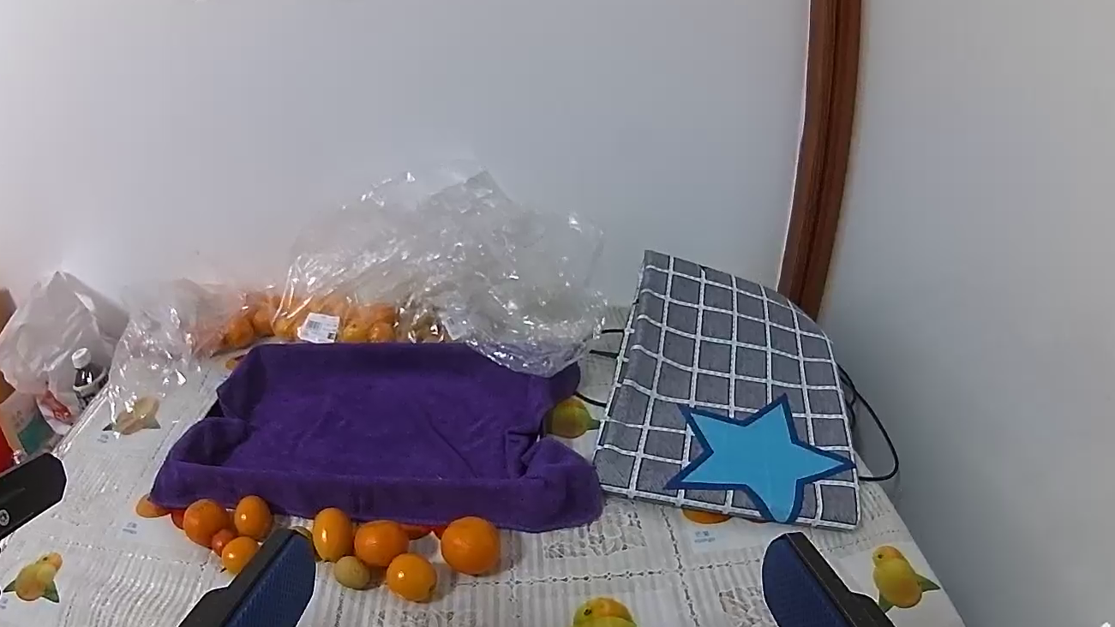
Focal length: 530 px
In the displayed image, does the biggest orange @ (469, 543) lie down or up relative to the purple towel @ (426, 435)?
down
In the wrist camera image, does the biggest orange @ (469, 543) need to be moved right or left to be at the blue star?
right
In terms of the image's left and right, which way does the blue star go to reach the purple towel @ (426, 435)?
left
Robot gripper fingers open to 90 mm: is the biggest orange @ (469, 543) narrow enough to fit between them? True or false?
true
